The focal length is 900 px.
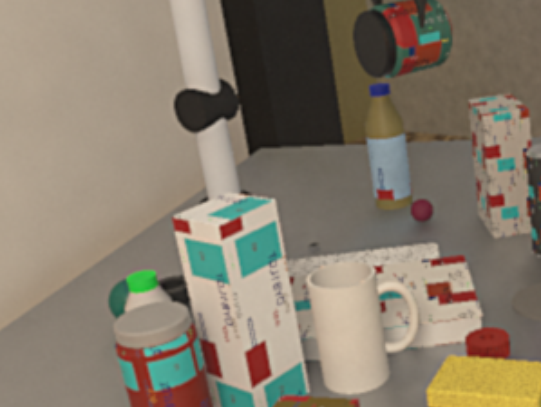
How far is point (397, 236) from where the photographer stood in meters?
1.233

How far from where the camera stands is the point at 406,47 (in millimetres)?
1056

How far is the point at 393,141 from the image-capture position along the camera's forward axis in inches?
51.57

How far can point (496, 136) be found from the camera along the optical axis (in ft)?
3.679

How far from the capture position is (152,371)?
0.773 m

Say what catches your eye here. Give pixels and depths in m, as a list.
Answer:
- mug (355, 324): 0.833 m
- jar (165, 380): 0.777 m
- bottle (388, 151): 1.313 m

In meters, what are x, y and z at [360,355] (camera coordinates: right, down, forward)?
(0.085, 0.143, 0.843)

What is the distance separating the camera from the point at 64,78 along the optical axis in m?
1.343

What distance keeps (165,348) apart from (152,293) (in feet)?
0.602

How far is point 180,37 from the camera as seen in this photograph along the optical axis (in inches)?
51.96

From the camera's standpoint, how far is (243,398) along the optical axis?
833 millimetres

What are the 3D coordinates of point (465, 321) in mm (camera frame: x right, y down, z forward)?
(199, 120, 905)
